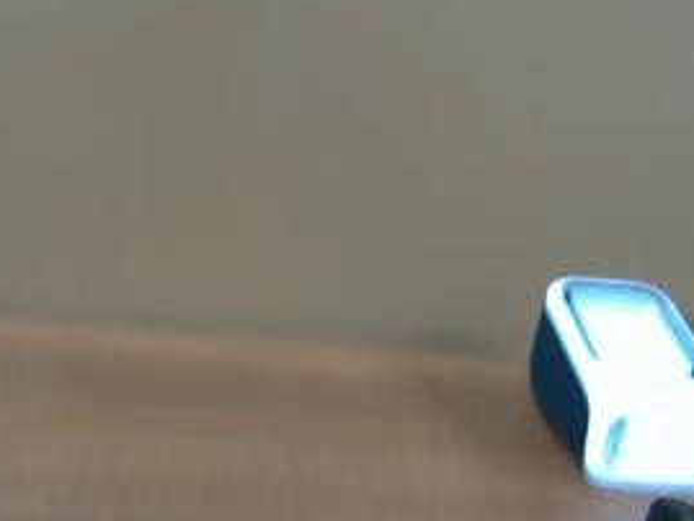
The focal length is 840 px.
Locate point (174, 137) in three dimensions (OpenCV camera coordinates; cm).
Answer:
(-13.0, -9.1, 61.2)

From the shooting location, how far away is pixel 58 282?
2.084ft

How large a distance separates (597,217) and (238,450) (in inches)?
13.38

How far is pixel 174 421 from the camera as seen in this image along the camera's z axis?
530 mm

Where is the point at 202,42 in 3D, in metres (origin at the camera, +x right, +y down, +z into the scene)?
(-0.105, -0.157, 0.592)

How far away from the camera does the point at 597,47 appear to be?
0.634 meters

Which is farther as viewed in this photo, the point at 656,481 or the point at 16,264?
the point at 16,264

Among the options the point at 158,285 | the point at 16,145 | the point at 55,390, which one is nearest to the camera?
the point at 55,390

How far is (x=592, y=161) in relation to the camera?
0.663 m

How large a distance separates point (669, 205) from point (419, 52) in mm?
230

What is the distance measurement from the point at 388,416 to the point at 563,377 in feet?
0.380

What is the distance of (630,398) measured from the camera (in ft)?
1.736

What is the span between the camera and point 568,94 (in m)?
0.643

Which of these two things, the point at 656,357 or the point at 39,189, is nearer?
the point at 656,357

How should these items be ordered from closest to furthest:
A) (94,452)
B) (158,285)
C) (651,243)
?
1. (94,452)
2. (158,285)
3. (651,243)

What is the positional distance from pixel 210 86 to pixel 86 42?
9.5 cm

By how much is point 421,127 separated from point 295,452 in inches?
10.29

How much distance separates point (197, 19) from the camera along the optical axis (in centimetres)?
58.6

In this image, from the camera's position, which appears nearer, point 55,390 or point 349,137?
point 55,390

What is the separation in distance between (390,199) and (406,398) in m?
0.151

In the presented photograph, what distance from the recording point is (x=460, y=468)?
534mm

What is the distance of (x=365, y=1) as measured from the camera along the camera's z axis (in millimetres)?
599

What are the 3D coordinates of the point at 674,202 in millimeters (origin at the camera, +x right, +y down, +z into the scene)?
(246, -45, 682)
